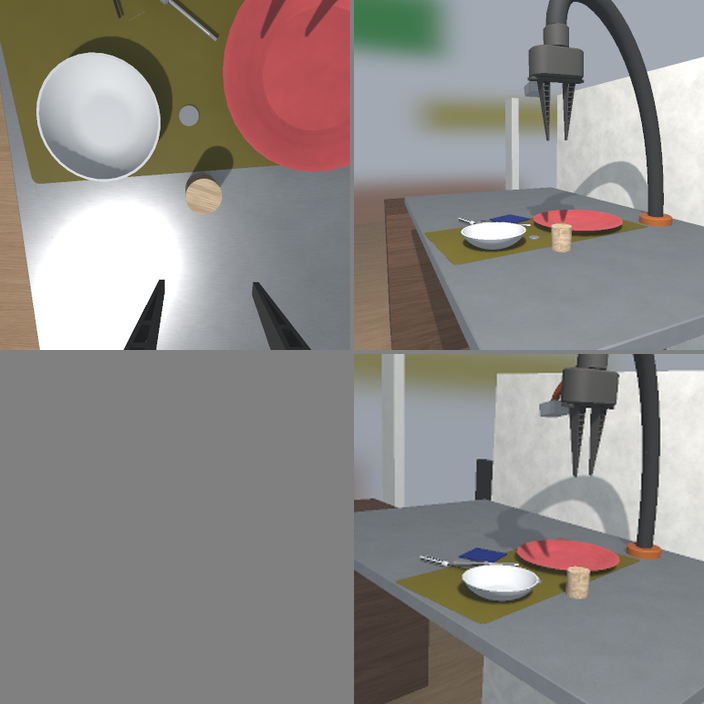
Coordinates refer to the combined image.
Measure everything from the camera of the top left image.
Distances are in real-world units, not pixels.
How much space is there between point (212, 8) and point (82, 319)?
0.473 metres

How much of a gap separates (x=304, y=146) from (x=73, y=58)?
0.294 meters

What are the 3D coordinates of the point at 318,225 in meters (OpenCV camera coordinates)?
(0.209, 0.073, 0.341)

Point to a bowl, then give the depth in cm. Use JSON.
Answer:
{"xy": [97, 117], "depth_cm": 32.6}

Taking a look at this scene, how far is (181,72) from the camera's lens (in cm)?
31.8

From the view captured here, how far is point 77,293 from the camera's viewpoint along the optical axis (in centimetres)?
37.3

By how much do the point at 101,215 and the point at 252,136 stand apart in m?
0.233

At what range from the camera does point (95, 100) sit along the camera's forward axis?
12.73 inches

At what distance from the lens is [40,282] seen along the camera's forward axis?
0.372m

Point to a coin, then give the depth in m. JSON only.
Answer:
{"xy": [188, 115], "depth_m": 0.323}

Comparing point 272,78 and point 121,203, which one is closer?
point 272,78

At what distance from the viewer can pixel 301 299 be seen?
360 mm

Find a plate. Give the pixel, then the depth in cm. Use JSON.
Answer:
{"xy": [323, 62], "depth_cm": 30.5}

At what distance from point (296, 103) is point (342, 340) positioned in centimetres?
38.5

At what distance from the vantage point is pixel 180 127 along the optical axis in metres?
0.328

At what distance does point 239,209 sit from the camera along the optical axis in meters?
0.342

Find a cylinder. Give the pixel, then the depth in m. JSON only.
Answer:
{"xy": [202, 194], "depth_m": 0.290}

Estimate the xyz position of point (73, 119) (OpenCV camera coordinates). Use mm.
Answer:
(-128, -69, 326)

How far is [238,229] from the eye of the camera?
13.64 inches
